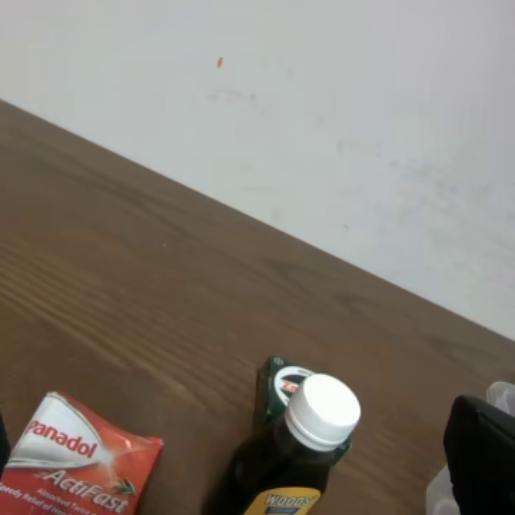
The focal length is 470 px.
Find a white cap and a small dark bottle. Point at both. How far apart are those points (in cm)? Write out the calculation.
White cap: pixel (324, 408), depth ≈ 20.4 cm
Small dark bottle: pixel (276, 477), depth ≈ 21.6 cm
Gap in the image plane ≈ 4.1 cm
Depth gap = 21.6 − 20.4 = 1.2 cm
Total distance = √(gap in the image plane² + depth gap²) = √(4.1² + 1.2²) = 4.3 cm
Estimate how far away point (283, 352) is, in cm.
41.0
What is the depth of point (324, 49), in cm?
52.2
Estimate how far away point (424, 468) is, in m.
0.35
